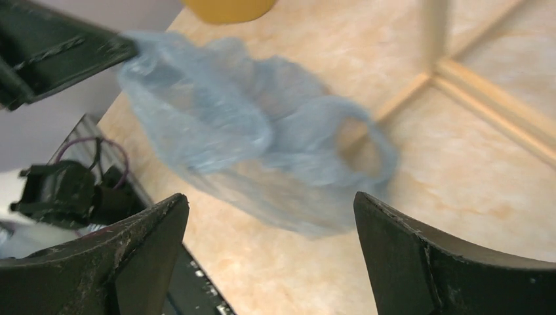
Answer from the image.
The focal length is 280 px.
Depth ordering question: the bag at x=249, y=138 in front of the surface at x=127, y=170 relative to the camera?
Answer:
Yep.
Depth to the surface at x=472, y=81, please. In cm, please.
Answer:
28.1
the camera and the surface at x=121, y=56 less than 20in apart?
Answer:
Yep.
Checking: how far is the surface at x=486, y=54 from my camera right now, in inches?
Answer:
12.6
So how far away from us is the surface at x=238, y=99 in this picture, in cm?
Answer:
23.8
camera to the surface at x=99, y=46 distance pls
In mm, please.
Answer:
211
